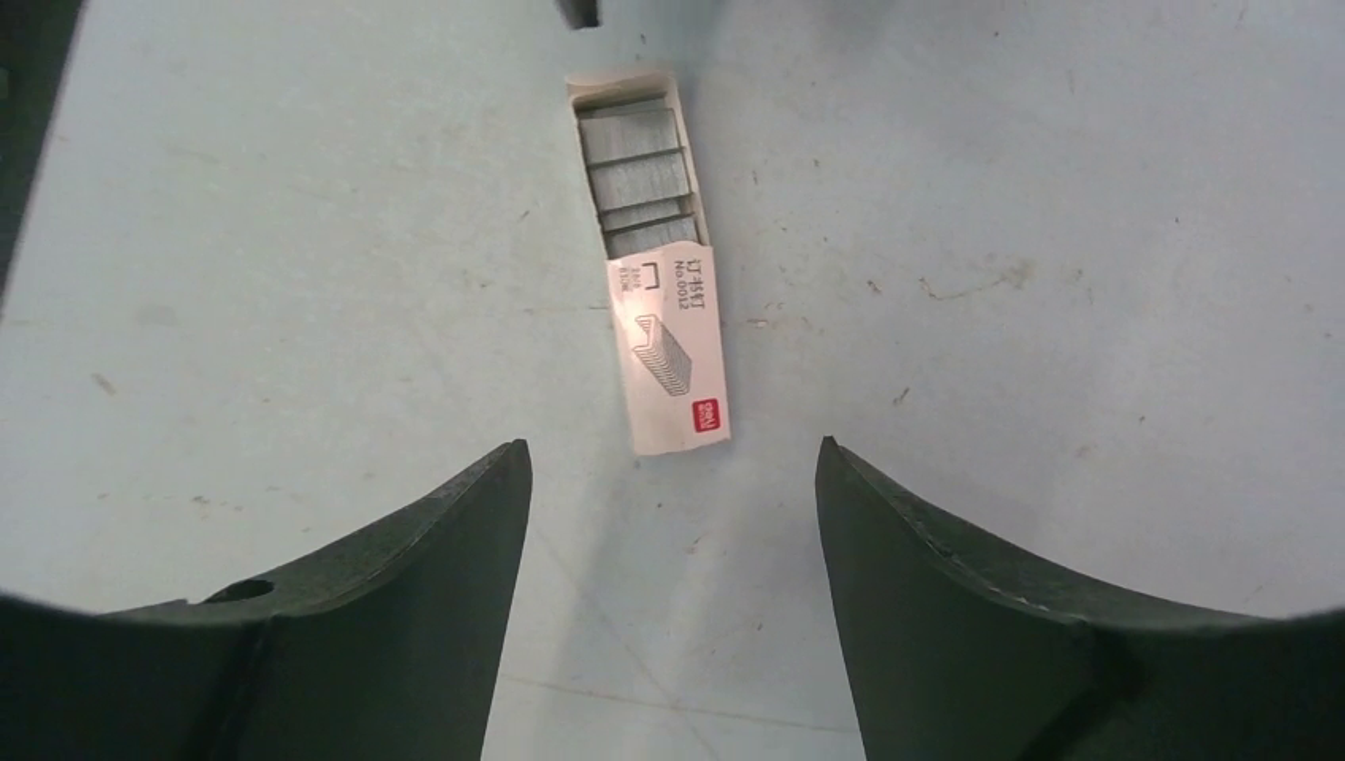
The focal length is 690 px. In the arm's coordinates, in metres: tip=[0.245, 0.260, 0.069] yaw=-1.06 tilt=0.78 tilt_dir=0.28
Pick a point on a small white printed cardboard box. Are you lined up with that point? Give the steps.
Small white printed cardboard box: pixel (660, 276)
Spot straight below the gripper: (643, 426)
Offset right in the picture ~ 0.005 m
Offset up in the picture ~ 0.040 m
Picture right, in the arm's axes = (cos(yaw), sin(yaw)) = (cos(-1.06), sin(-1.06)) = (0.489, -0.872)
Picture up, in the arm's axes = (-sin(yaw), cos(yaw)) = (0.872, 0.489)
Move = offset right * picture right + offset up * picture up = 0.005 * (0.489, -0.872) + 0.040 * (0.872, 0.489) = (0.037, 0.015) m
Target = tip + move = (0.245, 0.260) + (0.037, 0.015) = (0.282, 0.275) m
Distance to move = sqrt(0.037**2 + 0.015**2) = 0.040 m
Lined up (within 0.02 m)? 0.040 >= 0.02, so no
